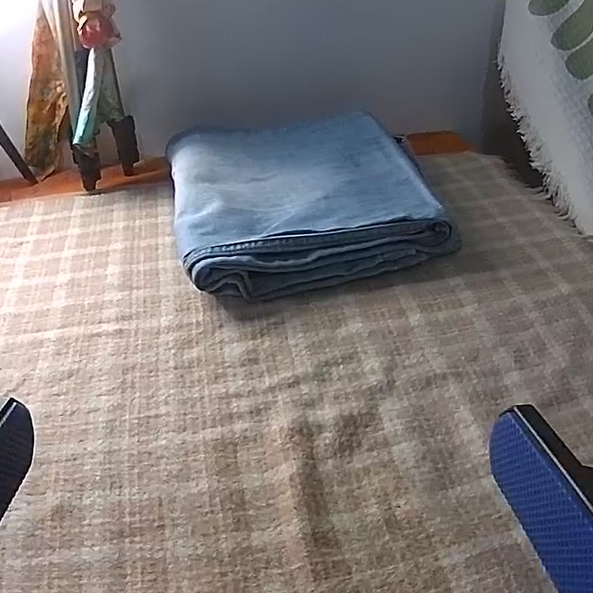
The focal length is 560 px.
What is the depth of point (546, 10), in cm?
52.8
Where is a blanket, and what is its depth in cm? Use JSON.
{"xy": [324, 202], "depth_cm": 49.1}
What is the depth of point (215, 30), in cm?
62.0
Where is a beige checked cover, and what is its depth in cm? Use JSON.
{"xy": [259, 552], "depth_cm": 25.3}
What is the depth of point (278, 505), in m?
0.278
